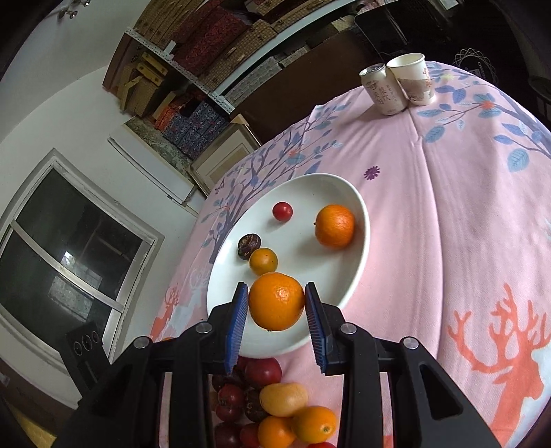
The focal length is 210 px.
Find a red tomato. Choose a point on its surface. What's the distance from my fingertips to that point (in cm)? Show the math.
Where the fingertips would meet: pixel (279, 293), depth ≈ 12.9 cm
Red tomato: pixel (282, 210), depth ≈ 30.8 cm
Ahead = object depth − fingertip depth = 30.8 − 12.9 = 17.9 cm
Right of the fingertips ≈ 0.6 cm
Down from the fingertips ≈ -7.2 cm
Straight-line distance = √(ahead² + right² + down²) = √(17.9² + 0.6² + (-7.2)²) = 19.3 cm
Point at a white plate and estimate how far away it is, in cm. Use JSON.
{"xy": [335, 271], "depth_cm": 21.5}
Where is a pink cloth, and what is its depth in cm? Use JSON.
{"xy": [450, 177], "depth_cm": 16.6}
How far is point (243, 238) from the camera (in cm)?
33.8
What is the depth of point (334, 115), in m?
0.44
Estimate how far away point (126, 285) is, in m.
1.13
